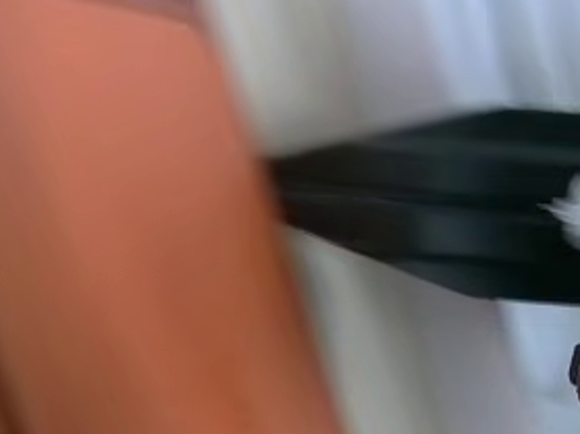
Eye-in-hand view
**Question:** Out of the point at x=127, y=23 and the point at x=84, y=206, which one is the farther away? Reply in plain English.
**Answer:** Of the point at x=127, y=23 and the point at x=84, y=206, the more distant from the viewpoint is the point at x=127, y=23.

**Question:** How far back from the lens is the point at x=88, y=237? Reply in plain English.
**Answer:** The estimated depth of the point at x=88, y=237 from the camera is 9.4 centimetres.

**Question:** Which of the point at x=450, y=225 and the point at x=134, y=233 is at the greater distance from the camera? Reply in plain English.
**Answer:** As for the point at x=450, y=225 and the point at x=134, y=233, the farther away is the point at x=450, y=225.

